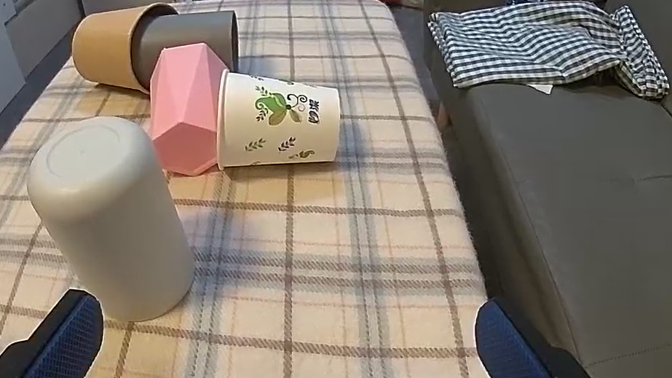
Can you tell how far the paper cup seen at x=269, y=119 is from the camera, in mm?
292 mm
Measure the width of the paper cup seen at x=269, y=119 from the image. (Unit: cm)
5.6 cm
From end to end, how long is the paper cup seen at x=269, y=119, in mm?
80 mm
